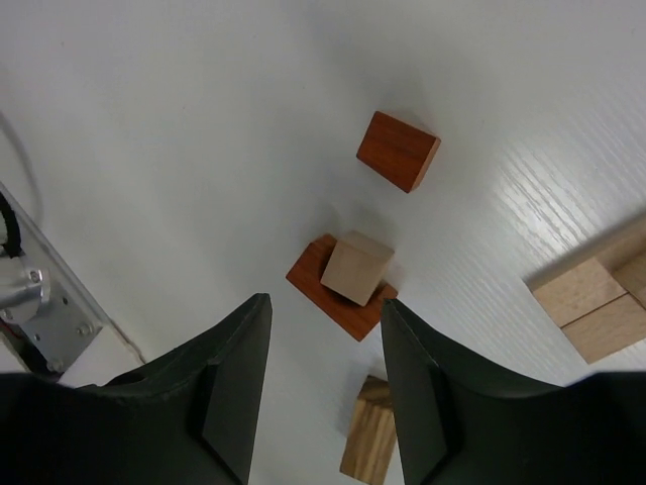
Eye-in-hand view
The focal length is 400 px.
- distance from camera to the spot at pixel (18, 381): 3.4 centimeters
- sensor-to-spot at pixel (85, 123) distance: 30.4 centimeters
- estimated depth of the spot at pixel (399, 37): 21.8 centimeters
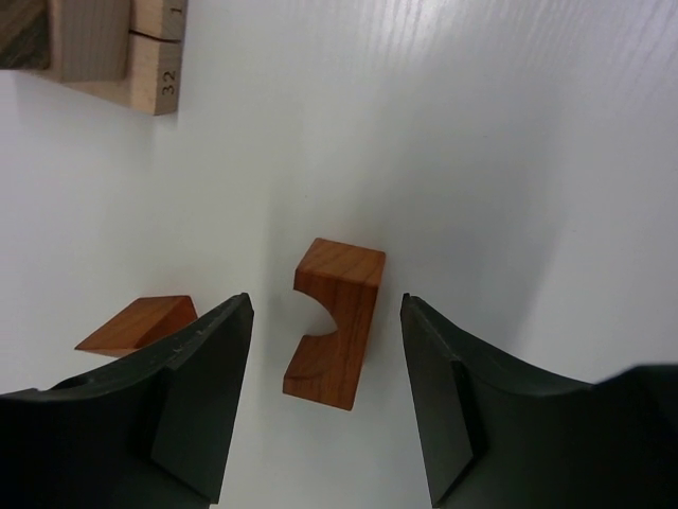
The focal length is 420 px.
- distance from camera to the spot at pixel (298, 158): 15.8 centimeters
- sensor-to-spot at pixel (196, 73) distance: 15.2 centimeters
- estimated depth of the spot at pixel (274, 370): 20.4 centimeters
